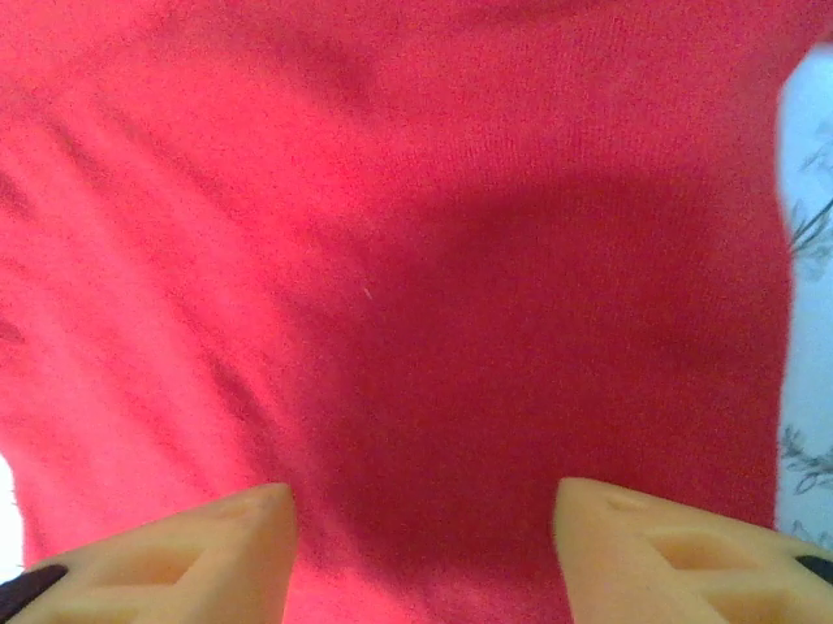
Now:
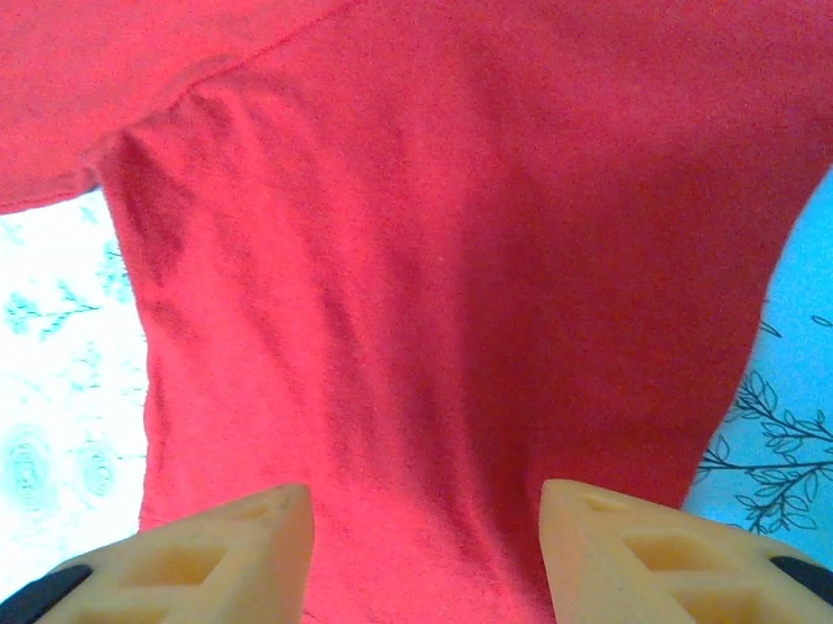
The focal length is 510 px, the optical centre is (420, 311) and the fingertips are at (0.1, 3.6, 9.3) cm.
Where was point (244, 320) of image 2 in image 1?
[116, 412]
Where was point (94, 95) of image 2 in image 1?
out of view
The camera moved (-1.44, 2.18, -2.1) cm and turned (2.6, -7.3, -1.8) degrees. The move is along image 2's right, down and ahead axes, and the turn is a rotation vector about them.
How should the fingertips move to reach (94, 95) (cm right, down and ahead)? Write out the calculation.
Match in image 1: out of view, so can't triangulate
Depth ≈ 17.6 cm
Right of the camera ≈ -11.4 cm
Down from the camera ≈ -7.6 cm
Offset = (right, down, depth) - fingertips = (-11.4, -7.6, 17.6) - (0.1, 3.6, 9.3) = (-11.5, -11.2, 8.3) cm
Would closing now pinch that exact spot? no
